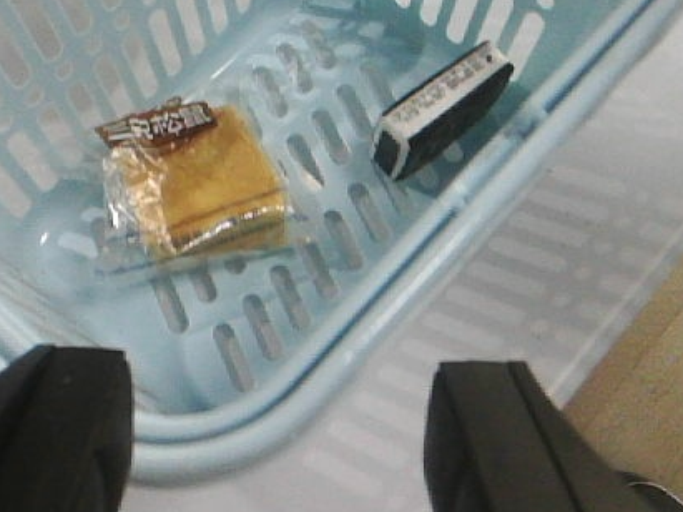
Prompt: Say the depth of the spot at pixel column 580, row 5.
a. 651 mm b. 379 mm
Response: b

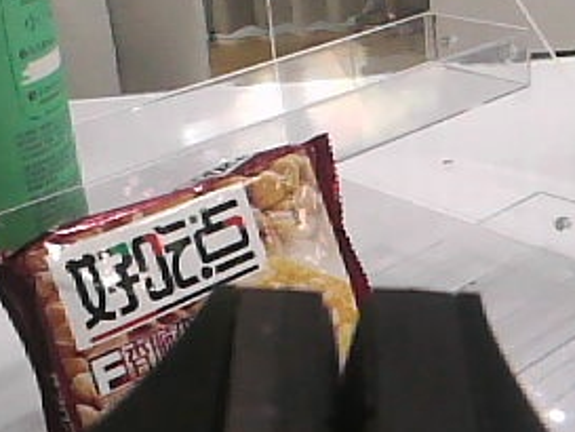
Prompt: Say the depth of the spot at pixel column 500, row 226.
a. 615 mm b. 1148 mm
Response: a

